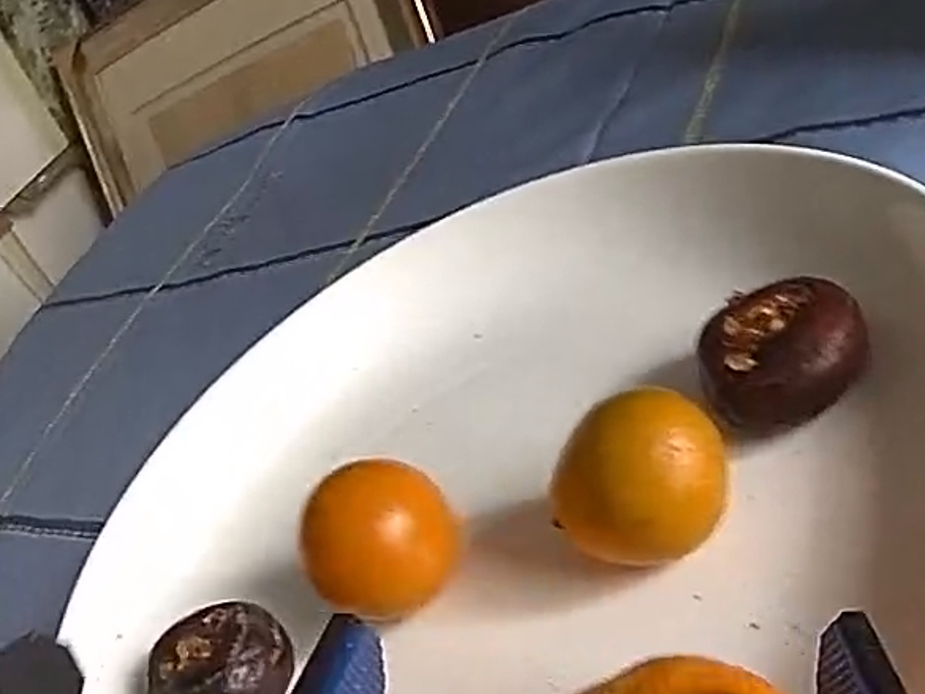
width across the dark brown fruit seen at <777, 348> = 39 mm
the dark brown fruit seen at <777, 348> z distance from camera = 218 mm
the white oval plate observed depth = 304 mm
